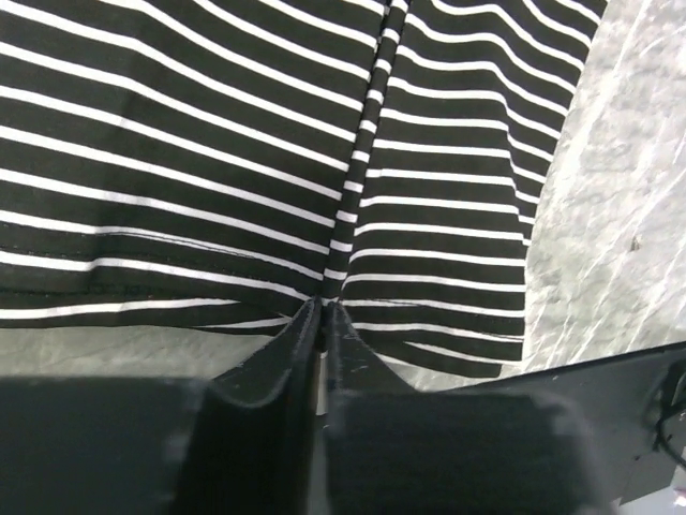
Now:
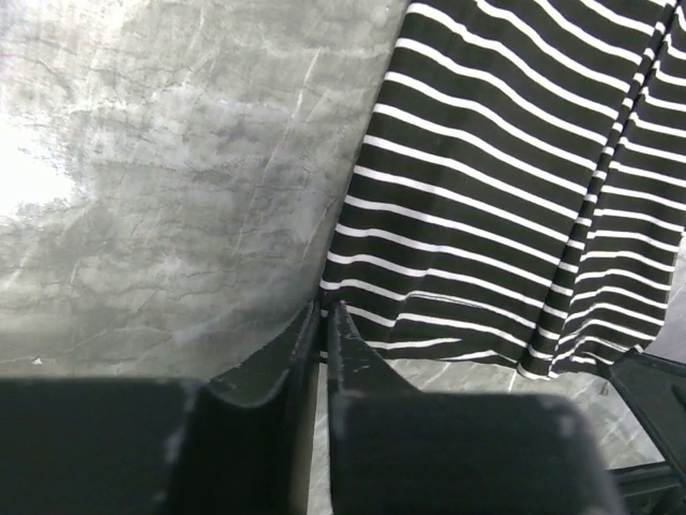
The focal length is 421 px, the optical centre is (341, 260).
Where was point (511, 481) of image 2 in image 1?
on the gripper
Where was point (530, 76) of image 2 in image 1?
out of view
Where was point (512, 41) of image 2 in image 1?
out of view
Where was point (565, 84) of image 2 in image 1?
out of view
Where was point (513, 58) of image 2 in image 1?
out of view
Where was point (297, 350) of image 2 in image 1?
on the gripper
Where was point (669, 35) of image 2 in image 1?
out of view
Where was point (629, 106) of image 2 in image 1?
out of view
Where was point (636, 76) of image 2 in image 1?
out of view
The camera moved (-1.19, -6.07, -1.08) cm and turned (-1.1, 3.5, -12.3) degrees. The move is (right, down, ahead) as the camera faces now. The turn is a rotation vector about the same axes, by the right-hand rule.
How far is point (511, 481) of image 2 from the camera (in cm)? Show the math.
In image 1: it moves with the camera, so can't triangulate
Estimated depth ≈ 2.9 cm
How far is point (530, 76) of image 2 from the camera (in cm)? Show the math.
In image 1: out of view, so can't triangulate
Estimated depth ≈ 14.6 cm
